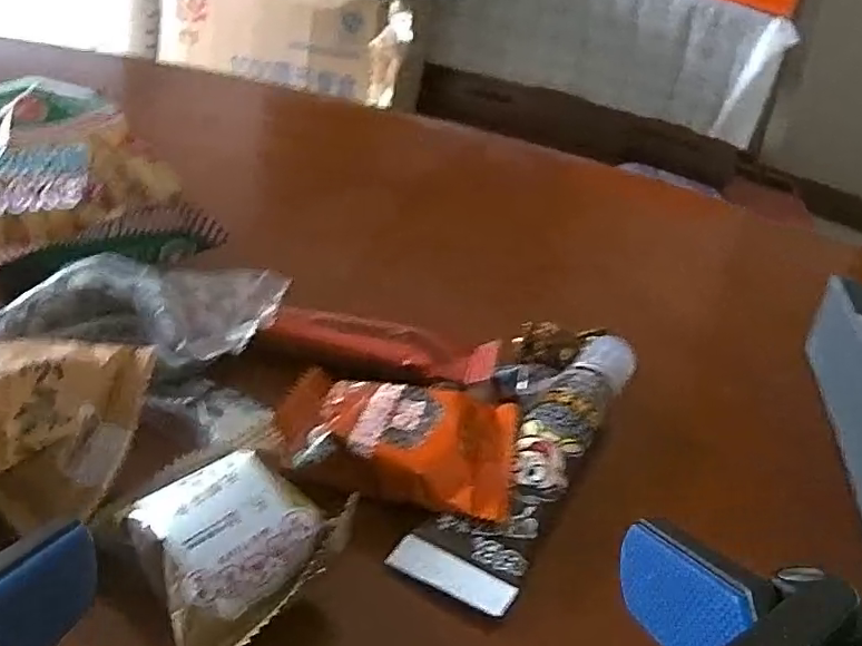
The z-distance from the camera to the orange foil snack pouch at [433, 449] is 256 millimetres.
The object referred to as the orange foil snack pouch at [433, 449] is roughly 80 millimetres long.
